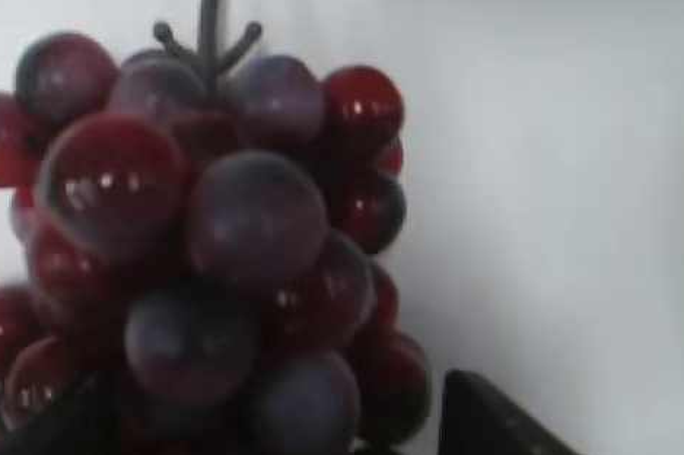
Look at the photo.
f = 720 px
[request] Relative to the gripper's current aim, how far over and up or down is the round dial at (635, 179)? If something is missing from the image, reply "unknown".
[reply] unknown
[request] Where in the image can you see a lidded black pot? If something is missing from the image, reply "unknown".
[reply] unknown
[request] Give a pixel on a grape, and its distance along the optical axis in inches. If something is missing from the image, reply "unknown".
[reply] (219, 283), 3.8 in
